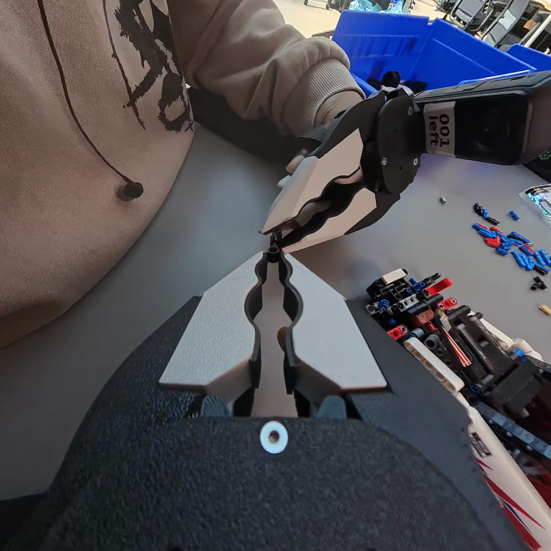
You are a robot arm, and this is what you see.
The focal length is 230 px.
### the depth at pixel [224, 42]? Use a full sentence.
Pixel [224, 42] is at a depth of 25.4 centimetres.

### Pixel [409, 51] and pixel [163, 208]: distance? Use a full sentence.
Taking depth into account, pixel [409, 51] and pixel [163, 208] are 58.9 centimetres apart.

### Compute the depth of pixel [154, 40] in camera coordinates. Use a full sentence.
From the look of it, pixel [154, 40] is 19.7 centimetres from the camera.

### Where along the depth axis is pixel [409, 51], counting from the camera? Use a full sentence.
Pixel [409, 51] appears at a camera distance of 46.4 centimetres.

